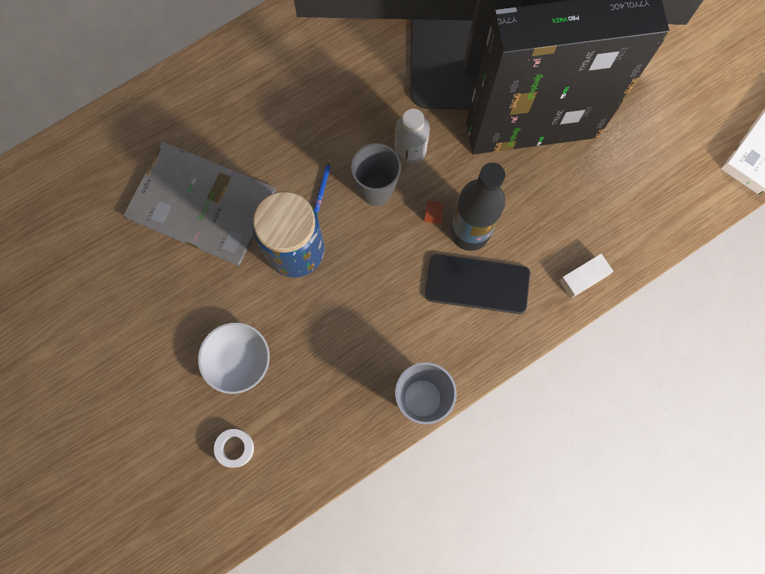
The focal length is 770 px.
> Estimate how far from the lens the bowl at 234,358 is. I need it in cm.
Around 109.5 centimeters.
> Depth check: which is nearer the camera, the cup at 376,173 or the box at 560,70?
The box.
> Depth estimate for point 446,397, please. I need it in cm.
Around 104.6 centimeters.
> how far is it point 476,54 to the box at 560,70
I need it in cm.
Around 21.9 centimeters.
